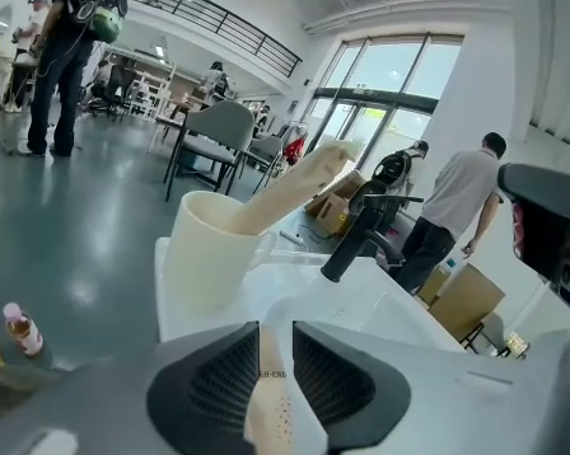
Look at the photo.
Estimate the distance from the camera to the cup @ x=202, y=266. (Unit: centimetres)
The cup @ x=202, y=266 has a depth from the camera of 14.8 centimeters.
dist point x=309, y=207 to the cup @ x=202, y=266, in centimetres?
A straight line from point x=309, y=207 to the cup @ x=202, y=266 would be 286.3 centimeters long.
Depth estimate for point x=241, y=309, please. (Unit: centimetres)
Point x=241, y=309 sits 20.3 centimeters from the camera.
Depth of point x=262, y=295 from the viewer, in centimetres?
Along the camera's viewing axis, point x=262, y=295 is 24.3 centimeters out.
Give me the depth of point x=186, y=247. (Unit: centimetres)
Seen from the camera, point x=186, y=247 lies at a depth of 14.4 centimeters.
